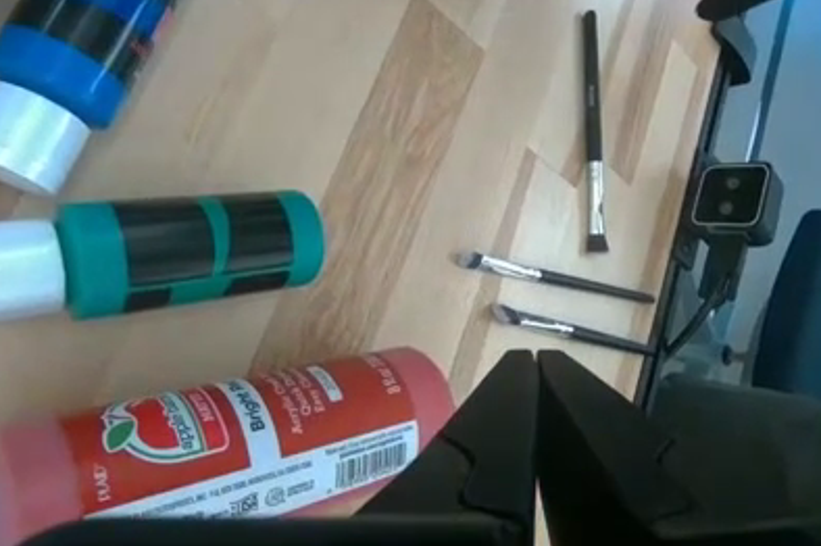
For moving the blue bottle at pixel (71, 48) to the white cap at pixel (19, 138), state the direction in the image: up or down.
down
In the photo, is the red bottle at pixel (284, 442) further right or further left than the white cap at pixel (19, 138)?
right
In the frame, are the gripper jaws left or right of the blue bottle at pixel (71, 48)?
right
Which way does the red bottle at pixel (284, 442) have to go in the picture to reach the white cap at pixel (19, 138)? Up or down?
up
